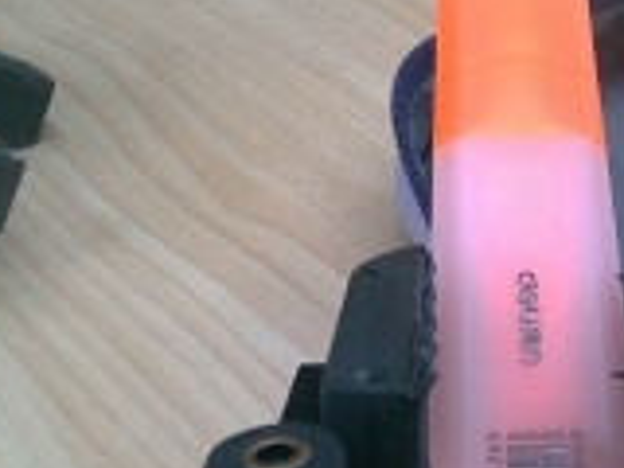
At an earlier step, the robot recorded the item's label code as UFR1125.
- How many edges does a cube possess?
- A cube possesses twelve edges.
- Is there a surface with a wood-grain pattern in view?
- Yes, there is.
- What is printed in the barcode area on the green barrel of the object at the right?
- The barrel bearing the barcode is pink rather than green, and the printing there is too blurry to read fully.
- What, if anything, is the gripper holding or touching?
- The gripper appears to be touching a highlighter with a pink body and an orange end.
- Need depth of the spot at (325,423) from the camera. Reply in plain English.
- It's roughly 73 mm from the lens.
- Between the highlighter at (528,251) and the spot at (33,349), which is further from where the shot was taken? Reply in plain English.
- The spot at (33,349), it's more distant.
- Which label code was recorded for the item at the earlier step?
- The label code recorded was UFR1125.
